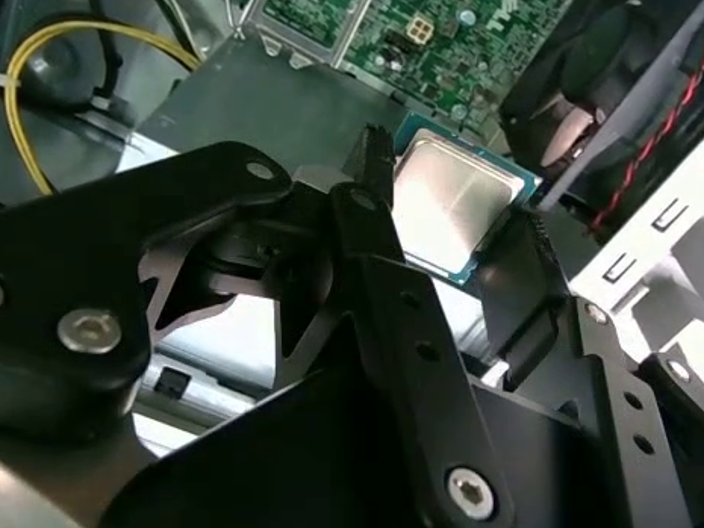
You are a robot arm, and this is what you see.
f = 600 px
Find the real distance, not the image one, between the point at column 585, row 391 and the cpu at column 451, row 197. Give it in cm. 6.6 cm
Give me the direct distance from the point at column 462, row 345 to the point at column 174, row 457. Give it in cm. 16.7 cm
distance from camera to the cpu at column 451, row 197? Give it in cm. 14.8 cm
